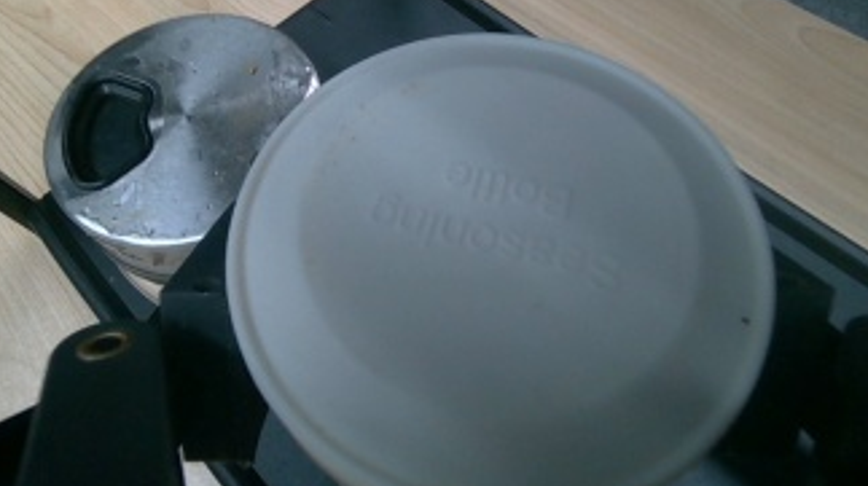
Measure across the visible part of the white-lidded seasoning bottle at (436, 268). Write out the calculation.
Real size: about 6.5 cm
Edge pixels: (227, 268), (772, 268)
Size in the image = 772 - 227 = 545 px
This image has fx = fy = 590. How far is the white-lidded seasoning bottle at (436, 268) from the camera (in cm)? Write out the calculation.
Depth = focal length * real size / size in the image = 590 * 6.5 / 545 = 7.0 cm
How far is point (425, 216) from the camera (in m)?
0.07
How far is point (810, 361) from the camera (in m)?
0.07
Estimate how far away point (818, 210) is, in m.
0.23
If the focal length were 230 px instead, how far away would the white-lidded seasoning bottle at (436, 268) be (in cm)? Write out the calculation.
Depth = focal length * real size / size in the image = 230 * 6.5 / 545 = 2.7 cm
